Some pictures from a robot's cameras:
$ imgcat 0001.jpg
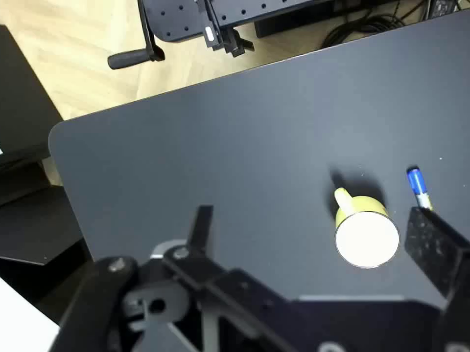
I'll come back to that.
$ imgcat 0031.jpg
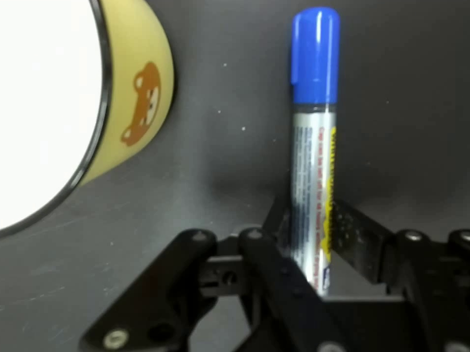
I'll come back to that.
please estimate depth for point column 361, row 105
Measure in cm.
16.2

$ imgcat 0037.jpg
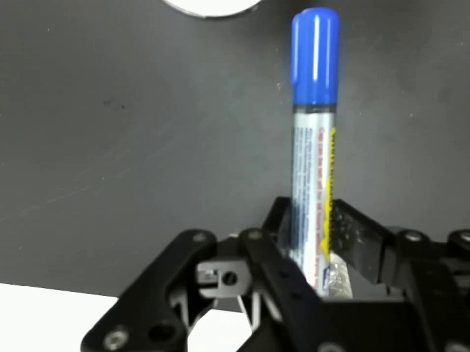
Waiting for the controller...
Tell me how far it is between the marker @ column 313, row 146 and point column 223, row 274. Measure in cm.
6.7

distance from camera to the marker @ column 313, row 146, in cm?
14.8

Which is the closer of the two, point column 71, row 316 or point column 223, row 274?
point column 223, row 274

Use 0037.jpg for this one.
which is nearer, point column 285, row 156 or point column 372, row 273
point column 372, row 273

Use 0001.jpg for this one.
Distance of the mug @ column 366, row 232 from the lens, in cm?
53.0

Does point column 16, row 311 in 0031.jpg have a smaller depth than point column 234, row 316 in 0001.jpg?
No.

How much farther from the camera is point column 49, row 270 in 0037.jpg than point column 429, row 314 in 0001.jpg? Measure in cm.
38.4

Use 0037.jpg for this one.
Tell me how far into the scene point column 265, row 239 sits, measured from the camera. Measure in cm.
12.0

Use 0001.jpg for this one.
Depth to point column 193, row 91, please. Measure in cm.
62.2

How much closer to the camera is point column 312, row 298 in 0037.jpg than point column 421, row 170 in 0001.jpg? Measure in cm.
48.9

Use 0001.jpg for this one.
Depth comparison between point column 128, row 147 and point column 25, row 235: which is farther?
point column 25, row 235

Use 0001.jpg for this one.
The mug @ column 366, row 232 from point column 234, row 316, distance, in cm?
49.0

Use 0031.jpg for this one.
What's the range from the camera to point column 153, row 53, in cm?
12.4

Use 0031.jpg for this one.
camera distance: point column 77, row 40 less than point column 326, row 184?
Yes.

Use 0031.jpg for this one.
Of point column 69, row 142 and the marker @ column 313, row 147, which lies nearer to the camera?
point column 69, row 142

